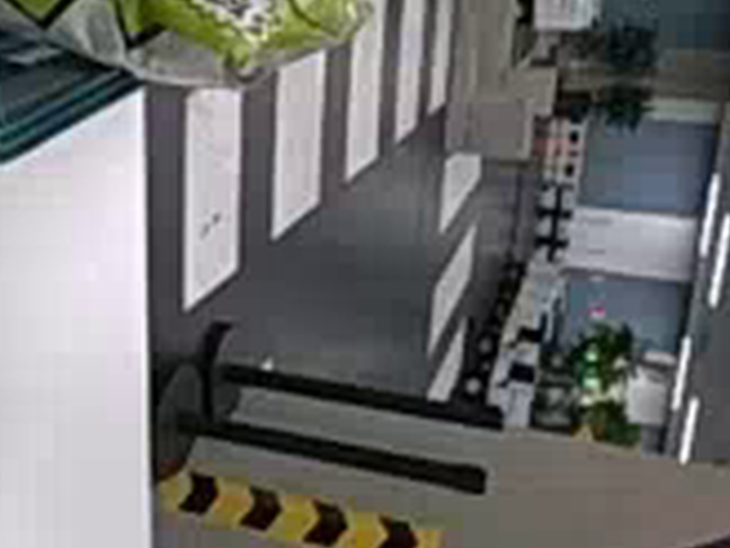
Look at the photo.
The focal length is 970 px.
camera depth of point (447, 323) (m):
8.29
viewer distance to point (465, 55) (m):
6.76
line length point (438, 233) to point (714, 403) (m):
5.74
point (714, 403) camera depth (m):
11.39
point (491, 434) z-depth (m):
3.29
point (55, 2) camera range (m):
0.31
